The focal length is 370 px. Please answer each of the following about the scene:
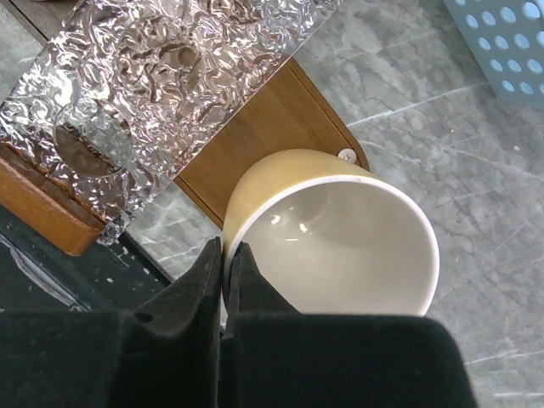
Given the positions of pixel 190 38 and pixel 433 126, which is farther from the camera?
pixel 433 126

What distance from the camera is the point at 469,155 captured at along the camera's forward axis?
0.264m

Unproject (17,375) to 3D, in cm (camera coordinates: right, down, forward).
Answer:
(-2.1, 1.4, 2.8)

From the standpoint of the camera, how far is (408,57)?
23.8cm

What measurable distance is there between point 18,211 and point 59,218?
1.8 cm

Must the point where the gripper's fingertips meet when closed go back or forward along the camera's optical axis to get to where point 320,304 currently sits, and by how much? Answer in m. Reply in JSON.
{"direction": "forward", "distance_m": 0.027}

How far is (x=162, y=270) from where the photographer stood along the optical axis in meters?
0.277

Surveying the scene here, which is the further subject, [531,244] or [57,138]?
[531,244]

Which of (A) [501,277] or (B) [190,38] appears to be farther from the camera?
(A) [501,277]

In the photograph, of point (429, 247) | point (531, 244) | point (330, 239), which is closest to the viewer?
point (429, 247)

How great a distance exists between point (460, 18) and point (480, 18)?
0.021m

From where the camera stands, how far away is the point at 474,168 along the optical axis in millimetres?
268

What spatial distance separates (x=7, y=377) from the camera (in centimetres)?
2.8

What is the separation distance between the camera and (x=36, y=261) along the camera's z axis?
26.1 centimetres

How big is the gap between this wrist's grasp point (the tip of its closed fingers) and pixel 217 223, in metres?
0.091

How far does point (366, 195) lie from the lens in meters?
0.163

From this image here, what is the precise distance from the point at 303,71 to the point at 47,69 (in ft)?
0.426

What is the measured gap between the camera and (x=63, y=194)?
0.528 ft

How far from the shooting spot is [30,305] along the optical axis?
0.893 feet

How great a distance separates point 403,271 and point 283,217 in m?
0.076

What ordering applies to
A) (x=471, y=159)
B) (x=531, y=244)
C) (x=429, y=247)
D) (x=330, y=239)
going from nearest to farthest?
(x=429, y=247)
(x=330, y=239)
(x=471, y=159)
(x=531, y=244)

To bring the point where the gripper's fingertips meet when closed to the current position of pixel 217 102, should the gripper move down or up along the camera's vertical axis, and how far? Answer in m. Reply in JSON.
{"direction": "up", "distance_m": 0.061}

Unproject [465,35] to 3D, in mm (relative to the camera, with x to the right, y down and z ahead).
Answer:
(114, -100, 226)

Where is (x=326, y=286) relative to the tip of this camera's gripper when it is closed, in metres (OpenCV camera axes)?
(0.044, 0.022, 0.034)

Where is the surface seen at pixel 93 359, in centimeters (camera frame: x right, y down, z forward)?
(-1.5, 1.3, 3.0)

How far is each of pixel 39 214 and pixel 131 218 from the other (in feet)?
0.128

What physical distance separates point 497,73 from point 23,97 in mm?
252
